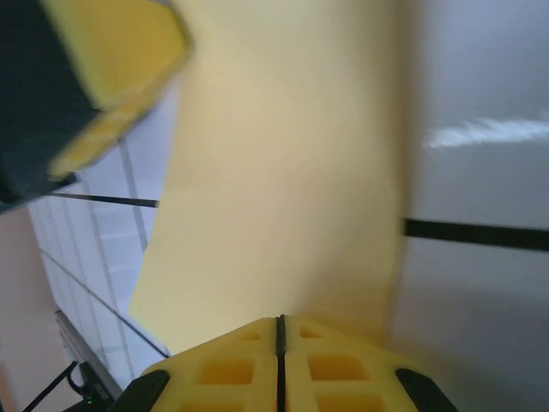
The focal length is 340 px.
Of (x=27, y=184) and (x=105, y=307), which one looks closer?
(x=27, y=184)

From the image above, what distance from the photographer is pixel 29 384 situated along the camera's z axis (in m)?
0.612

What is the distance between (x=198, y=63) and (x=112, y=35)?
0.028m

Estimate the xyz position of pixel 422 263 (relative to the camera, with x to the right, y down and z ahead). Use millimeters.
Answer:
(32, 12, 72)

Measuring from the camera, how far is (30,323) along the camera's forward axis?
0.602 m

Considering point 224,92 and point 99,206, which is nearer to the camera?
point 224,92

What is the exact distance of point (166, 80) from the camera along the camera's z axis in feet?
0.398

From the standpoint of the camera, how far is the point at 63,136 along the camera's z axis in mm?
95

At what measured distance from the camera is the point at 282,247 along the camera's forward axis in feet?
0.343

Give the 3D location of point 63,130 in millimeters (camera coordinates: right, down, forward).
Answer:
(-59, -22, 94)

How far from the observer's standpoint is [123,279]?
244 millimetres

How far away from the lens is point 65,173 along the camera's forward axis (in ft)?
0.379

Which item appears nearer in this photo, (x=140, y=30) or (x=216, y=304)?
(x=140, y=30)

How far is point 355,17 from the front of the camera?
70 millimetres

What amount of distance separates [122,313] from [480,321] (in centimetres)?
26.7

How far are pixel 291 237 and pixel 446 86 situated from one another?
0.185 feet

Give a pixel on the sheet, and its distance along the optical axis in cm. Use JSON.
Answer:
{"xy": [283, 172], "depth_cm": 9.6}

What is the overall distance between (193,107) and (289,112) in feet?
0.159
